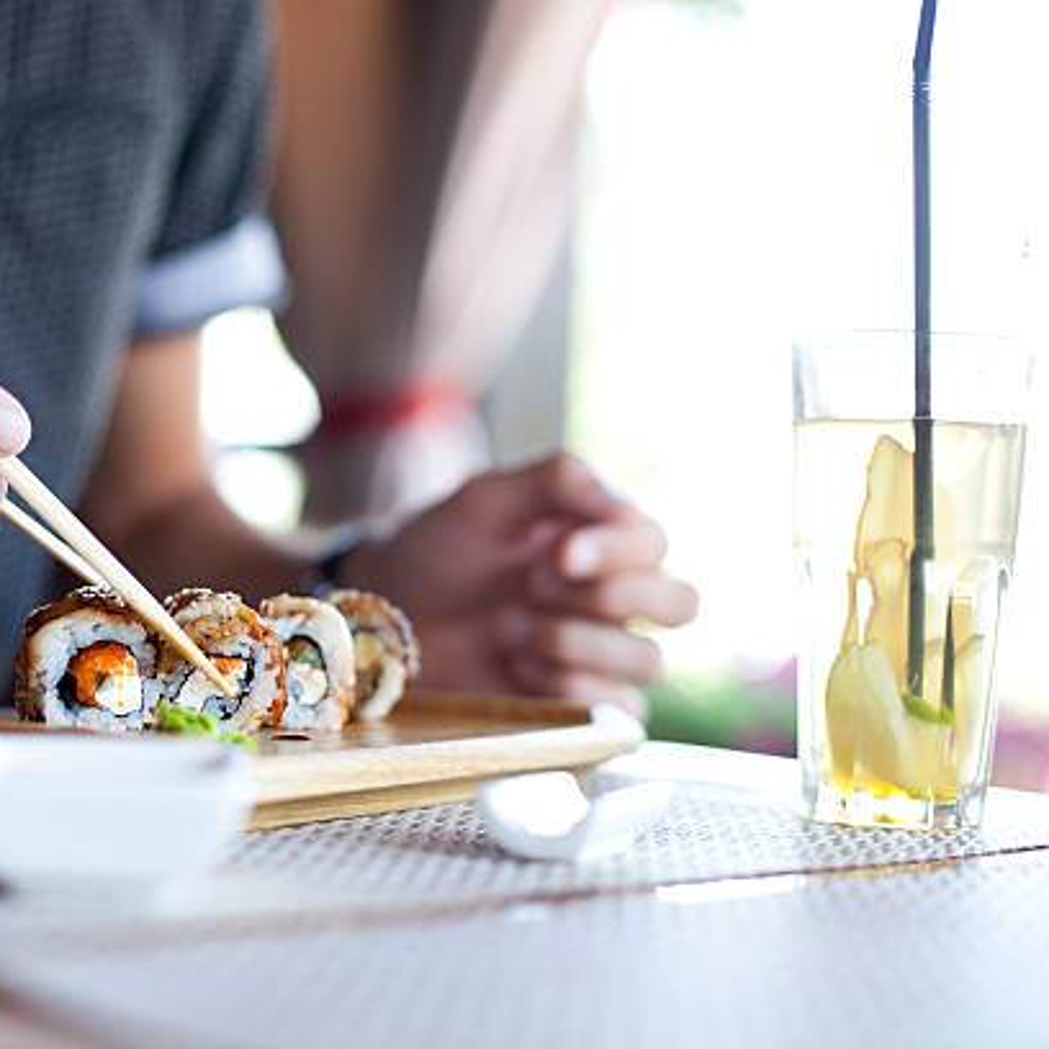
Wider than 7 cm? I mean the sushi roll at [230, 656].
No
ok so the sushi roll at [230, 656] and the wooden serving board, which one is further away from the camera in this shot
The sushi roll
